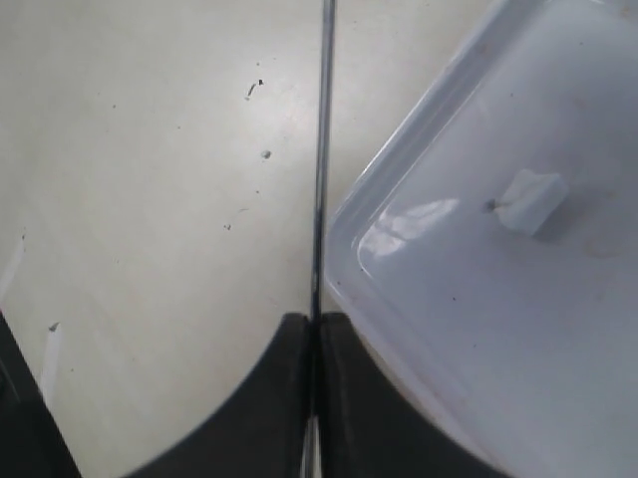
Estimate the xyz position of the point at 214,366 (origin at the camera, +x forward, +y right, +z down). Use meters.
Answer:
(0.301, -0.063, 0.091)

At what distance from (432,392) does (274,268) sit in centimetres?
11.3

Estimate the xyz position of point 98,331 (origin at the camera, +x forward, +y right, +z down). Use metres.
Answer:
(0.373, -0.165, 0.085)

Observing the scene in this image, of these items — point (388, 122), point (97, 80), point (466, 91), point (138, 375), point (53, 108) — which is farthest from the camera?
point (53, 108)

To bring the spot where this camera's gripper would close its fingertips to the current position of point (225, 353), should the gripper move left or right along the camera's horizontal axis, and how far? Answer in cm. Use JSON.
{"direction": "left", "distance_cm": 5.5}

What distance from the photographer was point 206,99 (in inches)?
13.66

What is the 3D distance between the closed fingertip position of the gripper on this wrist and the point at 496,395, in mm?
122

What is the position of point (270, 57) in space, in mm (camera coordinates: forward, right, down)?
(318, -30, -104)

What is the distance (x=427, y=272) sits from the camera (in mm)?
232

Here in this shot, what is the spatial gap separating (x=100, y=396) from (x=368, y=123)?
27.4 cm

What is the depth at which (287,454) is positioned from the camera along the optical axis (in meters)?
0.063

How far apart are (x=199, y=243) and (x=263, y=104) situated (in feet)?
0.330

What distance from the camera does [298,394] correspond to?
81 mm

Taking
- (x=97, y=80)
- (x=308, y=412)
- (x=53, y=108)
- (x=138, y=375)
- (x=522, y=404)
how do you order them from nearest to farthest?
1. (x=308, y=412)
2. (x=522, y=404)
3. (x=138, y=375)
4. (x=97, y=80)
5. (x=53, y=108)

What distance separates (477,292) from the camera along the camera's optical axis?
21.8cm

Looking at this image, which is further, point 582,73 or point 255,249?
point 255,249

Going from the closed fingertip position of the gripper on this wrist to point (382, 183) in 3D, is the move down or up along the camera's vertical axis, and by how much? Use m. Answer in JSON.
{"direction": "up", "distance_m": 0.049}

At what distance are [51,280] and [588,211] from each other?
0.407 meters

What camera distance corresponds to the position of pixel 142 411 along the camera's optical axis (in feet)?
1.086

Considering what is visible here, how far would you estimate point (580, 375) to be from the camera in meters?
0.191

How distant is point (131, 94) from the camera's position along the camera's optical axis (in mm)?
401

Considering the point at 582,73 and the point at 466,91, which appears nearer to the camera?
the point at 582,73

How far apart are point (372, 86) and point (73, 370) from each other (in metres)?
0.310

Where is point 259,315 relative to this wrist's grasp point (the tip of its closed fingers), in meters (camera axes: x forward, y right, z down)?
(0.168, -0.033, 0.025)

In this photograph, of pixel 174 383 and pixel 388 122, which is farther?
pixel 174 383

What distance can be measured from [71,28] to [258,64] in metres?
0.266

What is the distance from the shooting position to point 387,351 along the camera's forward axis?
0.232 metres
